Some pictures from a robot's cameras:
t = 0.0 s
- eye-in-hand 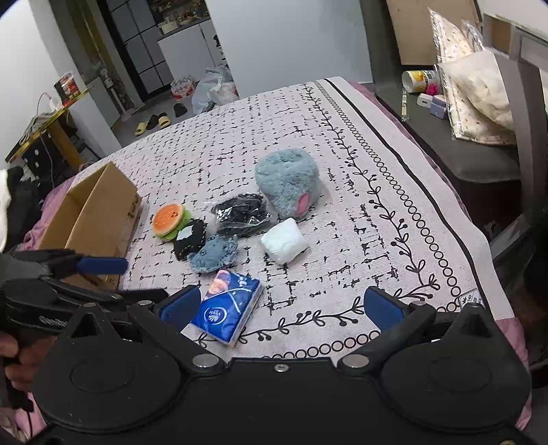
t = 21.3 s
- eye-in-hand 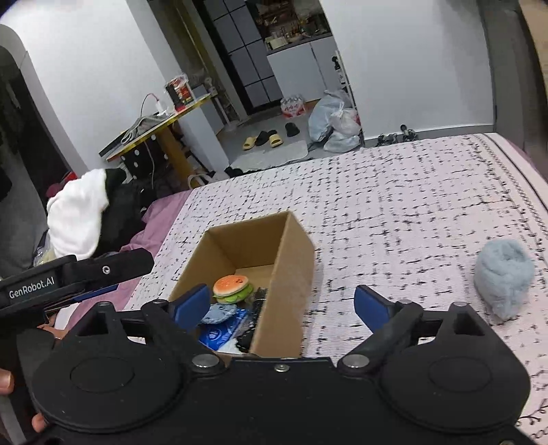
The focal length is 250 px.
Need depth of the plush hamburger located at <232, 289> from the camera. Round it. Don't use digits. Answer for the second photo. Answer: thirty-four centimetres
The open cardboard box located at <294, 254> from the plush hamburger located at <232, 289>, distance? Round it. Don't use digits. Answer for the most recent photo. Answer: ten centimetres
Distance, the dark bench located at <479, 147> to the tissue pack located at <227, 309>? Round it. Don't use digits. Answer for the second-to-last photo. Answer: forty-eight centimetres
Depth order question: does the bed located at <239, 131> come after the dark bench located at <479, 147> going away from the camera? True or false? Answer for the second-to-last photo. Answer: true
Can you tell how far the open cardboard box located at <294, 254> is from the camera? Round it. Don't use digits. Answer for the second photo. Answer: thirty centimetres
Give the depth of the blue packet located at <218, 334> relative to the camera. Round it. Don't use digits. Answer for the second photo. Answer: thirty centimetres
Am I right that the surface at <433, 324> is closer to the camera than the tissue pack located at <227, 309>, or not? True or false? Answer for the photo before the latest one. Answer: true
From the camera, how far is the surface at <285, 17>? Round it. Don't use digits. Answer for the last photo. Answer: two hundred fifteen centimetres
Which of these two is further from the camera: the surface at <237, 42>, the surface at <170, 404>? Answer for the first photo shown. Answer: the surface at <237, 42>
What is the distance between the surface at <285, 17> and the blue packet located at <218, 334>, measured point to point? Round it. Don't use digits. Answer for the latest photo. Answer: three hundred eight centimetres
